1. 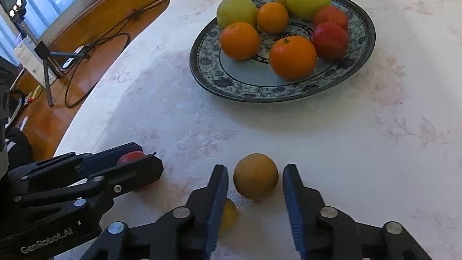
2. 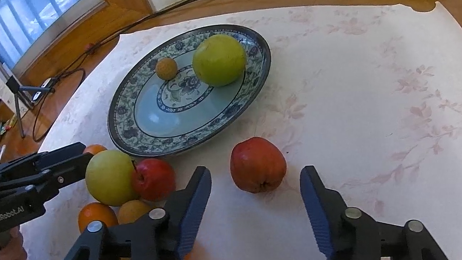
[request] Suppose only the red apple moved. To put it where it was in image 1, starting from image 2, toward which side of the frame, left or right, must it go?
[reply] right
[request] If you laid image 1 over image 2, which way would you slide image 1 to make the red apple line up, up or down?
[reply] down
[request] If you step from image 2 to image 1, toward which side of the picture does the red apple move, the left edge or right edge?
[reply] right edge
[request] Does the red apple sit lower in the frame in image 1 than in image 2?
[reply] no
